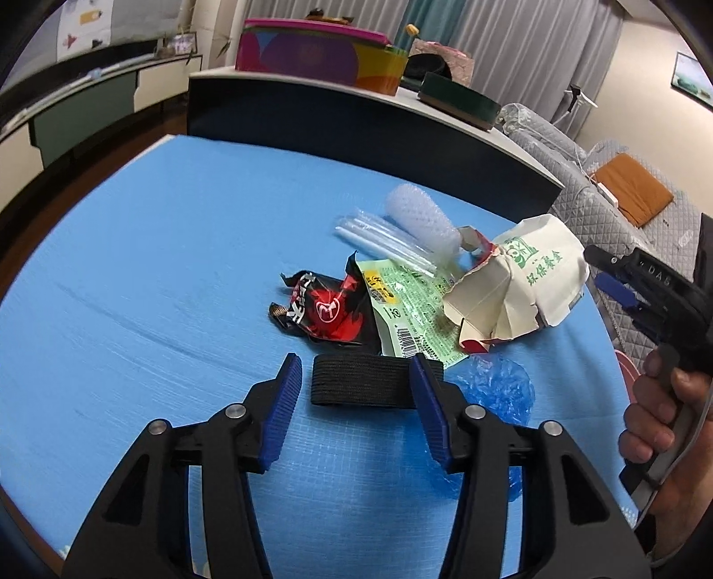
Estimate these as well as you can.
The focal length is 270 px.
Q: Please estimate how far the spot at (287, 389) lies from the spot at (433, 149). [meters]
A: Around 0.335 m.
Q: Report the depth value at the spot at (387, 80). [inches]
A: Roughly 11.3 in from the viewpoint.
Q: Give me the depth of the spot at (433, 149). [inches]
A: The spot at (433, 149) sits about 12.4 in away.
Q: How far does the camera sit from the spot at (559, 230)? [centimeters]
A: It's about 20.4 cm away.
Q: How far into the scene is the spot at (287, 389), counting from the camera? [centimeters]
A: Depth: 9.3 cm.
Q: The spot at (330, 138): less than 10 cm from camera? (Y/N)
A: N.
